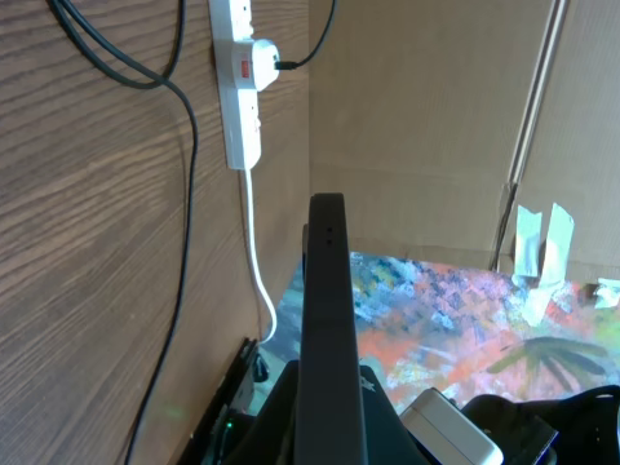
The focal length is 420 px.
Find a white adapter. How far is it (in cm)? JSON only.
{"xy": [247, 57], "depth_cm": 43.5}
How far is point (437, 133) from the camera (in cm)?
83.7
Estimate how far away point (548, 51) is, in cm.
73.3
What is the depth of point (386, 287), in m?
1.03
